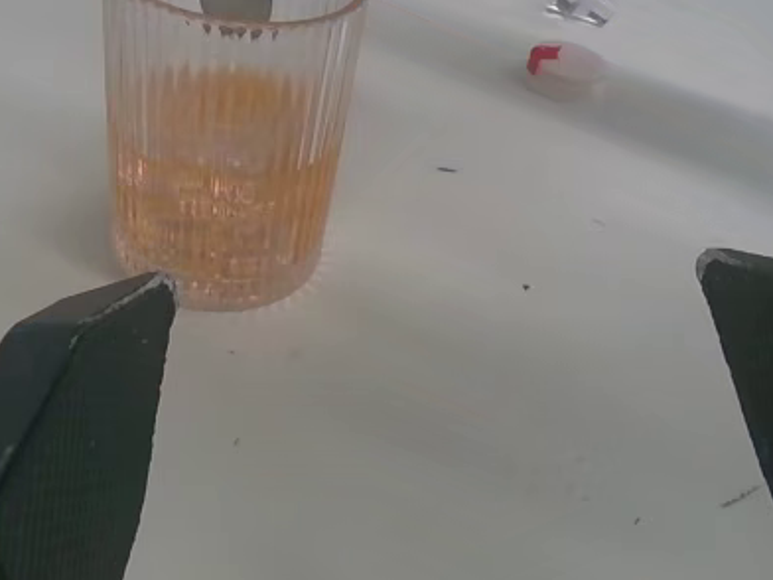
Planning a pinch grasp on the liquid seen at (221, 208): how wide is it? Tell me briefly.
Answer: Something like 0.061 meters.
Give the depth of the liquid seen at (221, 208) relative to the camera. Tell me briefly.
Answer: About 0.211 meters.
